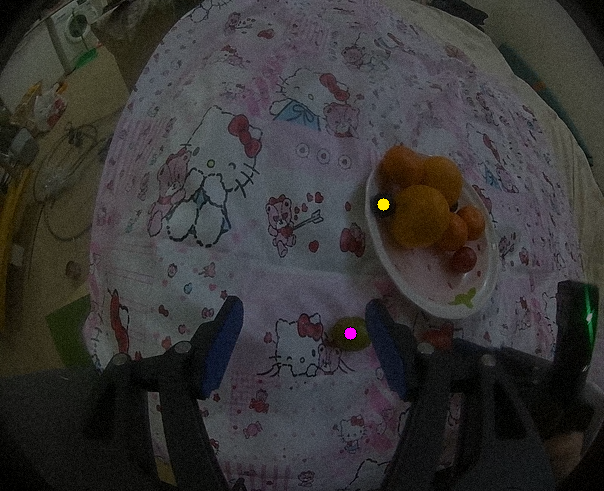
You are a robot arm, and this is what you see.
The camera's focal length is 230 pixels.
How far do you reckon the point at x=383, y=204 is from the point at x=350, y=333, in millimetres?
~115 mm
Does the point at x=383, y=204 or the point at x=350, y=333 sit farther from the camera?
The point at x=383, y=204
